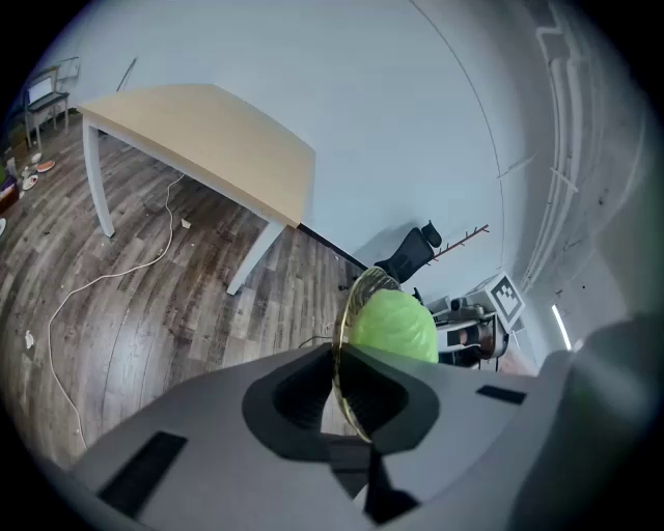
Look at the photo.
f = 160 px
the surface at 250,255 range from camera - 61.2cm
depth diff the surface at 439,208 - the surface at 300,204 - 95.2cm
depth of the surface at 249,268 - 67.8cm
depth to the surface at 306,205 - 148.2cm
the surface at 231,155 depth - 39.7cm
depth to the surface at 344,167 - 119.7cm
